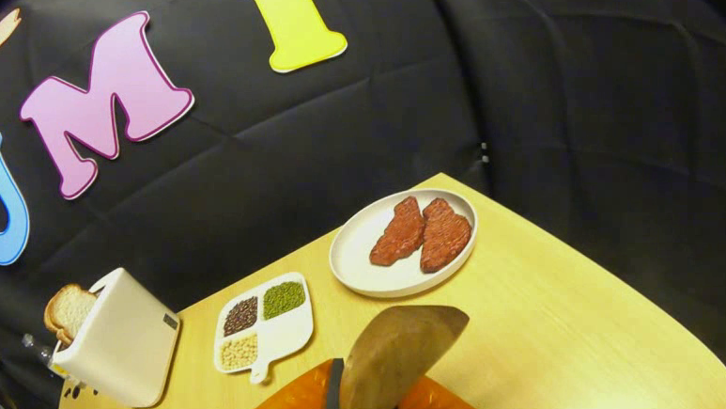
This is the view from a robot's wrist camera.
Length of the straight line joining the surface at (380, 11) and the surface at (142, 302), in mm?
roughly 786 millimeters

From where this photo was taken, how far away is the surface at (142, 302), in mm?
It's about 366 millimeters away.

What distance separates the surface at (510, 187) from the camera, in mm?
Somewhere near 758 millimeters.

